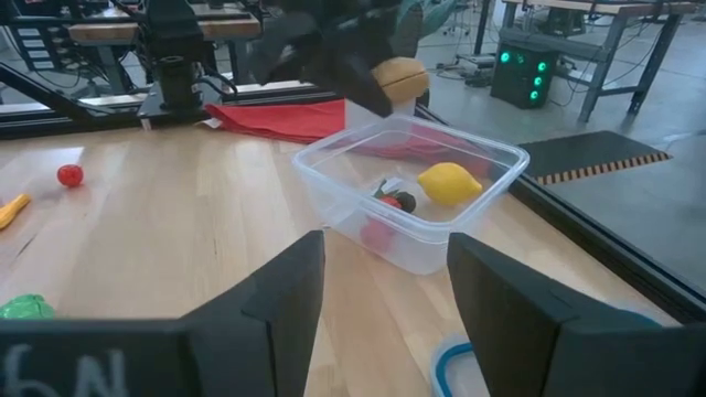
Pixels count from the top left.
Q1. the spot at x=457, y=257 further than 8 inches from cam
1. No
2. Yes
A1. 1.

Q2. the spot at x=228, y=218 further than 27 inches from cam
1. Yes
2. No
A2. 2.

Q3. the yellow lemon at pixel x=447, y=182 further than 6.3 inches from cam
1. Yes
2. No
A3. 1.

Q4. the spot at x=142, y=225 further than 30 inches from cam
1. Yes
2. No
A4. 2.

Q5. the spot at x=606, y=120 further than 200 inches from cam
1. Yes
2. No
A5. 2.

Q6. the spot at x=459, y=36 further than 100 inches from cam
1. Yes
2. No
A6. 1.

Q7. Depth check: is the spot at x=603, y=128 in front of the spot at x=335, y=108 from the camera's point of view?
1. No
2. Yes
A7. 1.

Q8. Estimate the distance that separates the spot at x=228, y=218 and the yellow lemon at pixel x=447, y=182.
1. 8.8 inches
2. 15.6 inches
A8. 1.

